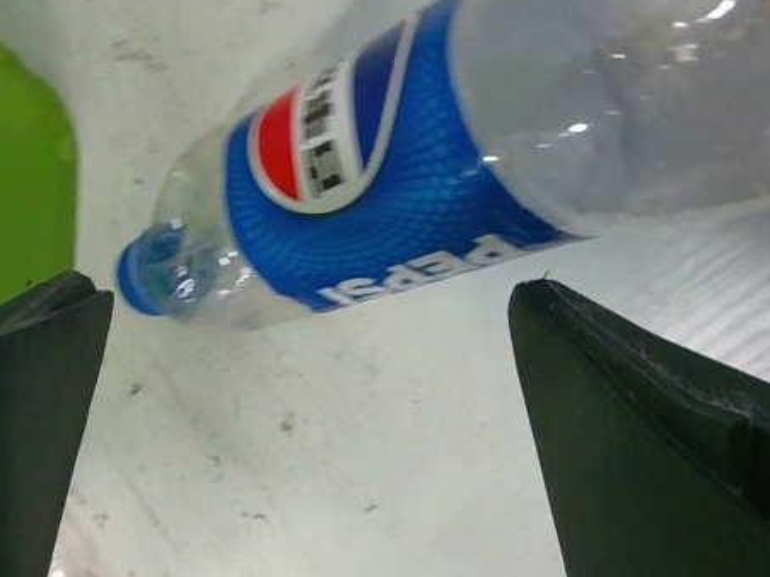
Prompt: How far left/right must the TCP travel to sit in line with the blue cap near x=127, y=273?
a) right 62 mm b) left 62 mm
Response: b) left 62 mm

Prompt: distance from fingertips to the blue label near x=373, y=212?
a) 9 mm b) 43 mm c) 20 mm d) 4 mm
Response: c) 20 mm

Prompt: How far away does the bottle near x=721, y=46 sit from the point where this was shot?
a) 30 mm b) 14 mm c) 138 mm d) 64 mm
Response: c) 138 mm

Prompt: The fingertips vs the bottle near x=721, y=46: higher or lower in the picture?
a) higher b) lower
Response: b) lower

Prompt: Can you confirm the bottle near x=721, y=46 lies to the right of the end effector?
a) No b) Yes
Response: b) Yes

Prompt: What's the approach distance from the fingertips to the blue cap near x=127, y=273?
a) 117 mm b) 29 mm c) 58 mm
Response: c) 58 mm

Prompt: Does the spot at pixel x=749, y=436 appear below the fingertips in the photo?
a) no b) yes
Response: b) yes

